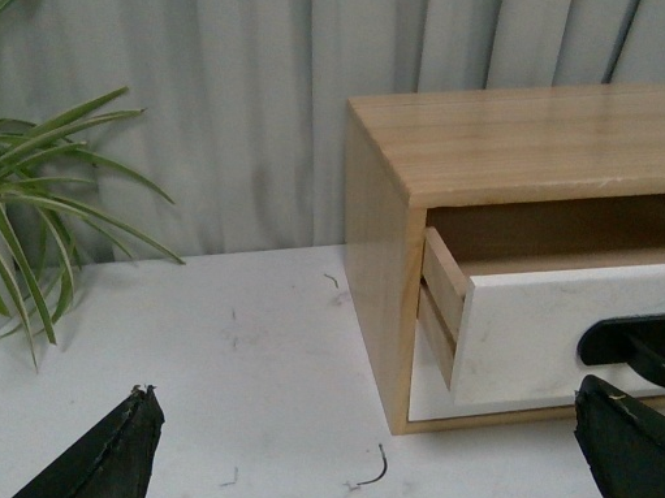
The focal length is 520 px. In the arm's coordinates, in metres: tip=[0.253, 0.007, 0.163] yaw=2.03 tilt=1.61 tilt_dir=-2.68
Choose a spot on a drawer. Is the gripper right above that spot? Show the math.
Drawer: pixel (539, 332)
Where the gripper would land: below the picture
Error right in the picture: about 0.111 m
Error up in the picture: about 0.136 m
Picture right, in the arm's axes = (cos(yaw), sin(yaw)) = (cos(2.03), sin(2.03)) = (-0.443, 0.896)
Picture up, in the arm's axes = (-sin(yaw), cos(yaw)) = (-0.896, -0.443)
Move = error right * picture right + error up * picture up = 0.111 * (-0.443, 0.896) + 0.136 * (-0.896, -0.443) = (-0.171, 0.039) m
Target = tip + move = (0.253, 0.007) + (-0.171, 0.039) = (0.082, 0.046) m
Length of the move = sqrt((-0.171)^2 + 0.039^2) = 0.175 m
Lined up (within 0.02 m)? 0.175 >= 0.02, so no
